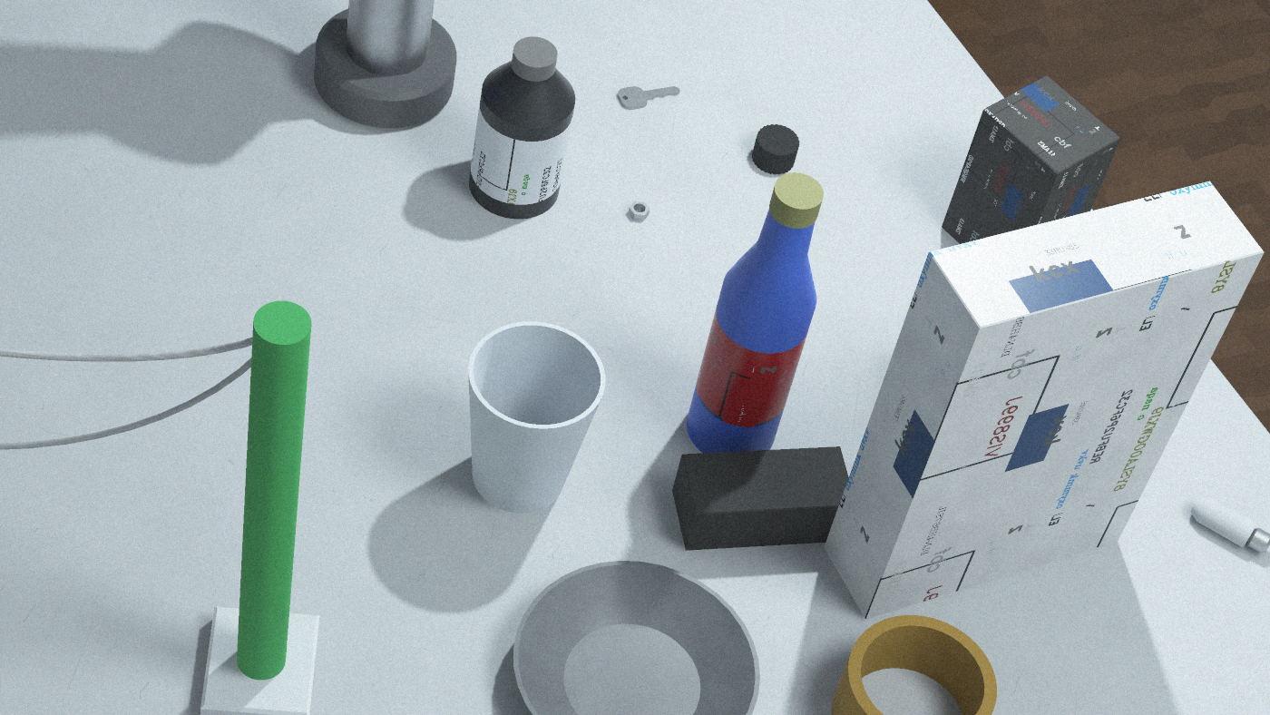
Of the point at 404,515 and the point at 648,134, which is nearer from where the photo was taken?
the point at 404,515

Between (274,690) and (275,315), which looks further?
(274,690)

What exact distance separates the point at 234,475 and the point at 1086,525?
0.547 meters

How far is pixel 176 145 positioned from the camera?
1.755 meters

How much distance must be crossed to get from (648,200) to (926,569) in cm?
37.5

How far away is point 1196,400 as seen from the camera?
1.745 m

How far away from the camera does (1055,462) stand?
1527mm

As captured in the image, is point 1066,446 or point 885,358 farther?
point 885,358

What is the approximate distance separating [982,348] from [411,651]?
0.399m

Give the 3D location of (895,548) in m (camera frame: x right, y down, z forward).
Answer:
(0.159, 0.116, 1.524)

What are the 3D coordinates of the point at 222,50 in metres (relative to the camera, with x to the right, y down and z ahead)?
(-0.301, -0.224, 1.823)

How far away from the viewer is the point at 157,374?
5.328 feet

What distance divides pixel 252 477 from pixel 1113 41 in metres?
2.114

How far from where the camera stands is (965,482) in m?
1.496

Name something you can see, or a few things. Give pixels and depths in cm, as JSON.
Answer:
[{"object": "cap", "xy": [776, 149], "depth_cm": 181.3}, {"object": "box", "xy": [1030, 163], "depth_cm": 171.0}]

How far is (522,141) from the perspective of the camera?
1.699 meters

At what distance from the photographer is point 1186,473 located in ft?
5.579

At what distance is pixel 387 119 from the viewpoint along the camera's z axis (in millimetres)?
1785
